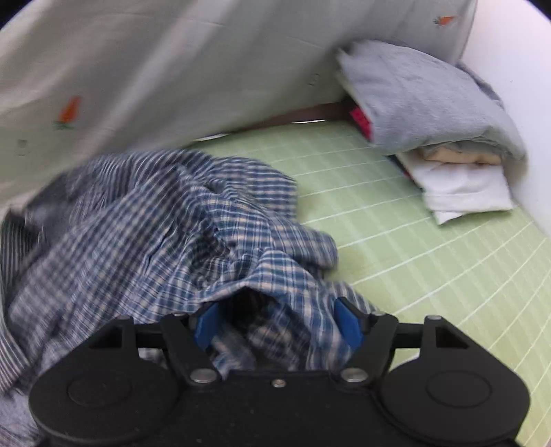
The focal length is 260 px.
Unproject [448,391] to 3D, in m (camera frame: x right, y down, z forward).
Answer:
(0.039, 0.036, 0.042)

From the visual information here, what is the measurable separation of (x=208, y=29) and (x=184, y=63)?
6.1cm

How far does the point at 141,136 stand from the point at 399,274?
0.426 meters

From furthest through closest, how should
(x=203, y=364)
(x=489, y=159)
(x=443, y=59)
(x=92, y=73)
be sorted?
(x=443, y=59) → (x=489, y=159) → (x=92, y=73) → (x=203, y=364)

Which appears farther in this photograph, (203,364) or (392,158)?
(392,158)

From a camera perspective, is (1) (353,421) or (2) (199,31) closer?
(1) (353,421)

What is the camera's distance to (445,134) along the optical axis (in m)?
0.244

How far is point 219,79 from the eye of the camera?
33.0 centimetres

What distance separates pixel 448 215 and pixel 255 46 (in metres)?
0.360

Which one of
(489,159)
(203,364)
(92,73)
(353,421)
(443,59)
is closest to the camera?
(353,421)

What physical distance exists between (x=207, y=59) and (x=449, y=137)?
1.126ft

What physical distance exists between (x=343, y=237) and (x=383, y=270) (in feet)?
0.194

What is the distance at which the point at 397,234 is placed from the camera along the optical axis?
286 millimetres

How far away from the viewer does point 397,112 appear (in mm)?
257

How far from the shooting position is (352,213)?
30.6cm

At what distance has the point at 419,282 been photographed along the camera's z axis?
0.795ft

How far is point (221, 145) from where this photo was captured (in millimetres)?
403

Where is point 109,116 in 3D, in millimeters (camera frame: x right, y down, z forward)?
(-269, -190, 302)

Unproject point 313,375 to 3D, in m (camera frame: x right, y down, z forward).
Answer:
(0.008, 0.034, 0.057)

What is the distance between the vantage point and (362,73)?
302 millimetres

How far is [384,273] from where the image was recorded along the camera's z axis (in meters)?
0.249

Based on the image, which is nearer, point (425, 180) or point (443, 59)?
point (425, 180)

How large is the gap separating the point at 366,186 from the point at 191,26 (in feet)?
1.102
